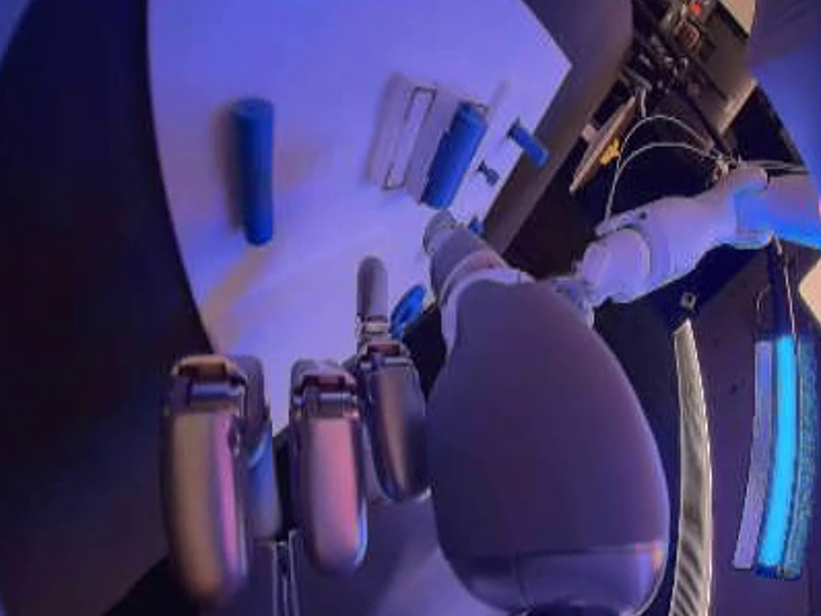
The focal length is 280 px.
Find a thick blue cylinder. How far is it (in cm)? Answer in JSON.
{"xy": [252, 118], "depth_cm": 7.1}
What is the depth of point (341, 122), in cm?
11.8
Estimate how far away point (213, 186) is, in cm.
8.7
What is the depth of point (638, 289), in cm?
34.3
